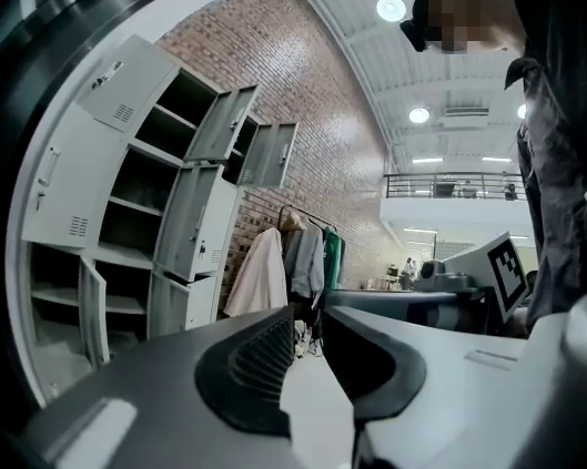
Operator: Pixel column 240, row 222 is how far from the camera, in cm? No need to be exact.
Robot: About 139 cm
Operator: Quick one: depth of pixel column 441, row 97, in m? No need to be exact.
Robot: About 2.80 m
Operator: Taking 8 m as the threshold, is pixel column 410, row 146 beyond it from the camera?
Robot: No
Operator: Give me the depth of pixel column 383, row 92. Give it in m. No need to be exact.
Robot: About 3.49 m
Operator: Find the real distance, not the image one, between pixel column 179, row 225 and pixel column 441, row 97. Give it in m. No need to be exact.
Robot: About 6.37 m
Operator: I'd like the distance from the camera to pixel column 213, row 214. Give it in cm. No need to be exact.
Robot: About 74 cm
